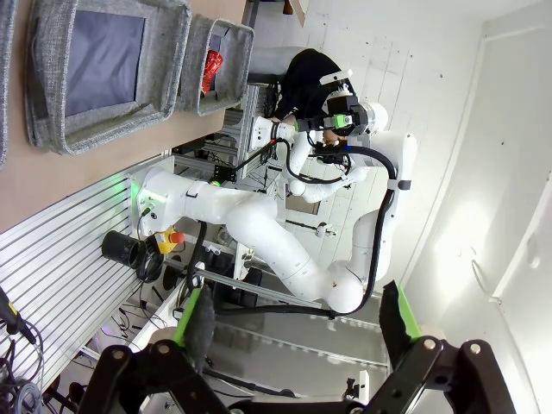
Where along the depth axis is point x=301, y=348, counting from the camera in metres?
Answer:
3.10 meters
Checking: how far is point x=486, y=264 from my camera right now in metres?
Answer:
2.11 meters
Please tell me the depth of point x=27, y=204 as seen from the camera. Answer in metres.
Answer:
0.33 meters
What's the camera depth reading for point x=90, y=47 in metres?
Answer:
0.36 meters
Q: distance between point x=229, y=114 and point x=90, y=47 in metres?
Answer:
1.77 meters
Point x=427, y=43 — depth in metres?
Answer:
2.87 meters
